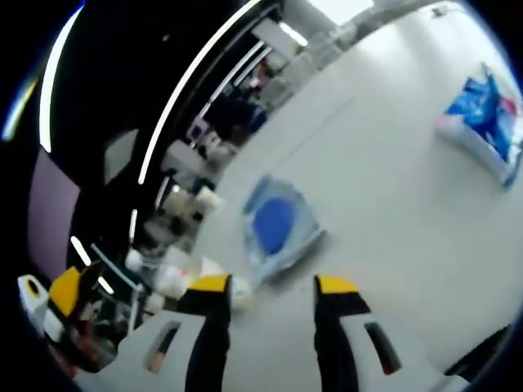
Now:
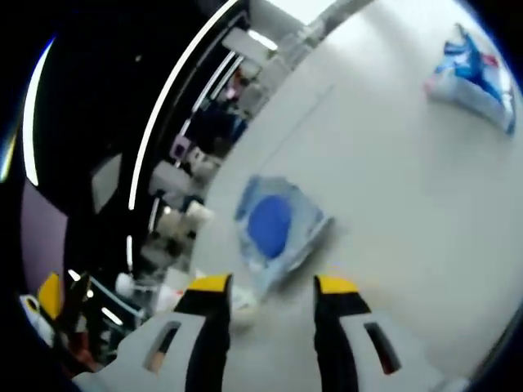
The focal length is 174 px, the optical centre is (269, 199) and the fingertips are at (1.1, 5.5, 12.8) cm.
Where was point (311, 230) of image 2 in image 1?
[307, 237]
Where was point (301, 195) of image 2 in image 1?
[305, 204]
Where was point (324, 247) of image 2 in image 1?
[317, 253]
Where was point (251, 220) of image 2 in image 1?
[257, 216]
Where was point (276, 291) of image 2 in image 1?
[269, 284]
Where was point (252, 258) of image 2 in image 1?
[254, 252]
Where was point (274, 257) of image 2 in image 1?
[273, 254]
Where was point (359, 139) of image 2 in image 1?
[364, 160]
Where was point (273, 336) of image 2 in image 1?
[264, 324]
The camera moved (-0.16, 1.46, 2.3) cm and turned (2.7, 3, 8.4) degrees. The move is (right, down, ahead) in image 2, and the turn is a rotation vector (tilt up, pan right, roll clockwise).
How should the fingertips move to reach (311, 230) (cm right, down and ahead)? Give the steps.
In image 1: (307, 237)
Lens distortion: small
Corrected for the turn = (307, 237) rotated by (-2.7, -3, -8.4) degrees = (304, 240)
Shift in y = 240 - 230 = 10 px
Pixels from centre = 240 - 199 = 41 px
Depth = (focal length × move down - pixels from centre × move ahead) / shift = (174 × 1.46 - 41 × 2.3) / 10 = (254.04 - 94.3) / 10 = 159.74 / 10 = 16.0 cm
Right of the camera ≈ 3.9 cm
Down from the camera ≈ 3.0 cm
Offset = (right, down, depth) - fingertips = (3.9, 3.0, 16.0) - (1.1, 5.5, 12.8) = (2.8, -2.5, 3.2) cm
Between the fingers? no
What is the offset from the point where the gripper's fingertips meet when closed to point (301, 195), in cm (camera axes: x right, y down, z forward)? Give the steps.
In image 1: (305, 204)
Lens distortion: small
Corrected for the turn = (305, 204) rotated by (-2.7, -3, -8.4) degrees = (297, 207)
Shift in y = 207 - 195 = 12 px
Pixels from centre = 207 - 199 = 8 px
Depth = (focal length × move down - pixels from centre × move ahead) / shift = (174 × 1.46 - 8 × 2.3) / 12 = (254.04 - 18.4) / 12 = 235.64 / 12 = 19.6 cm
Right of the camera = (x - centre x) × depth / focal length = (301 - 269) × 19.6 / 174 = 3.6 cm
Down from the camera = (y - centre y) × depth / focal length = (195 - 199) × 19.6 / 174 = -0.5 cm
Offset = (right, down, depth) - fingertips = (3.6, -0.5, 19.6) - (1.1, 5.5, 12.8) = (2.5, -6.0, 6.8) cm
Between the fingers? no
